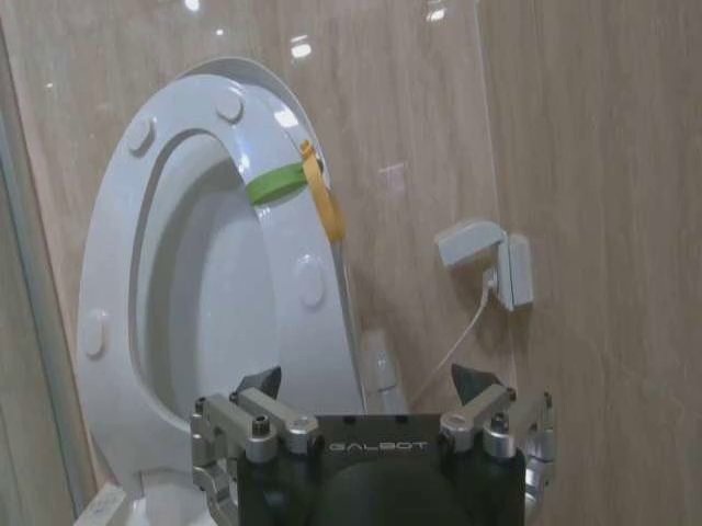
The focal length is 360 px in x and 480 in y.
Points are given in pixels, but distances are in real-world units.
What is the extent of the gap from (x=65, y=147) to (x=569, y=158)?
908 mm

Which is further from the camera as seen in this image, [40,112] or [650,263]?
[40,112]

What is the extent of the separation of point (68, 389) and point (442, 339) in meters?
0.766

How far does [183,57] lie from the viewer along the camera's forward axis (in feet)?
2.320

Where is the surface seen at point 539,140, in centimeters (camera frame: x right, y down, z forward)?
(25.1, -12.9, 48.2)

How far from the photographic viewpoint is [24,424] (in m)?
0.730

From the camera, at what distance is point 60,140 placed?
0.724 m

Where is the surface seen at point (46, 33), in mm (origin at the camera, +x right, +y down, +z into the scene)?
(-632, -358, 723)

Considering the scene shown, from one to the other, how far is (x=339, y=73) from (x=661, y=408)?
0.618 meters

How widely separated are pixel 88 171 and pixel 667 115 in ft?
2.985

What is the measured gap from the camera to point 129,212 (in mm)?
457

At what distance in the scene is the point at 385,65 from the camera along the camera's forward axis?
0.692 metres

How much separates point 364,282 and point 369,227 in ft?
0.266

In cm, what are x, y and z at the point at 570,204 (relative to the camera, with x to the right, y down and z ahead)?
(26.1, -5.6, 42.6)

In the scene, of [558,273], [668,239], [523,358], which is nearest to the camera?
[668,239]

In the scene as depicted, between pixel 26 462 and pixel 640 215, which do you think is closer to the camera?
pixel 640 215

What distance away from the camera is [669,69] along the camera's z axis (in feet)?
0.881

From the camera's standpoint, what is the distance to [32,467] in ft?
2.384

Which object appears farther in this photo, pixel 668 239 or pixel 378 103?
pixel 378 103

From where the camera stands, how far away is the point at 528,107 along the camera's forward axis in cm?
50.0

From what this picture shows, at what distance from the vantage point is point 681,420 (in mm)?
299

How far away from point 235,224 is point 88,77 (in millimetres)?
501

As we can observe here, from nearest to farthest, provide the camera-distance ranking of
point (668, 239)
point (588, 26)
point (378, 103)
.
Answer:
1. point (668, 239)
2. point (588, 26)
3. point (378, 103)
